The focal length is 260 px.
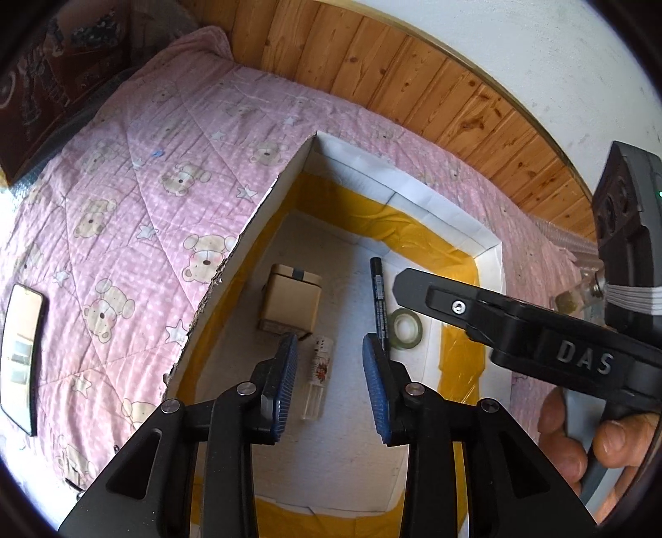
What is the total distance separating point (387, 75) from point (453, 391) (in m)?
0.564

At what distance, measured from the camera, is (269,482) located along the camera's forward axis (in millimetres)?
171

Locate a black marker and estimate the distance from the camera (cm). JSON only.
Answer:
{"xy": [379, 296], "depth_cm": 27.2}

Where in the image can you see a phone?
(21, 356)

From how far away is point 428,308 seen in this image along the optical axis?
0.105 m

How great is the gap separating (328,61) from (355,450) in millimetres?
654

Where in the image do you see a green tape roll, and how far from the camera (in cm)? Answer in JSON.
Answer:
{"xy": [406, 330], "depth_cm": 27.6}

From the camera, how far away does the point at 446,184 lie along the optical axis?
451 millimetres

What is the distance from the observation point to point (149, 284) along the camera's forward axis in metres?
0.209

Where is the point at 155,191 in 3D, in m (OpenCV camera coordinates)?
(-0.209, -0.101, 0.248)

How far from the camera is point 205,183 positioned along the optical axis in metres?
0.275

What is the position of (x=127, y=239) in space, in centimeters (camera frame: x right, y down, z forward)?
(-22.0, -3.8, 21.5)

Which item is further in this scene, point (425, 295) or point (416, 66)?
point (416, 66)

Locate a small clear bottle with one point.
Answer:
(317, 381)

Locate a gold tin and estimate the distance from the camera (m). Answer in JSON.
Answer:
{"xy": [292, 300], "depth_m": 0.205}

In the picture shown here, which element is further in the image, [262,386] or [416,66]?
[416,66]

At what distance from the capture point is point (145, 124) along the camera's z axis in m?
0.281

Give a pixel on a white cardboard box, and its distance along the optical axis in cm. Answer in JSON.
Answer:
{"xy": [439, 207], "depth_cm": 22.0}

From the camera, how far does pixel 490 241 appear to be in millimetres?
229

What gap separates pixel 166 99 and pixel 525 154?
0.784 m

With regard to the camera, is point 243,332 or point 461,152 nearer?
point 243,332

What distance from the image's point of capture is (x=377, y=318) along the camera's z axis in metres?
0.265

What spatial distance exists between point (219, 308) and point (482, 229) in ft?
0.802
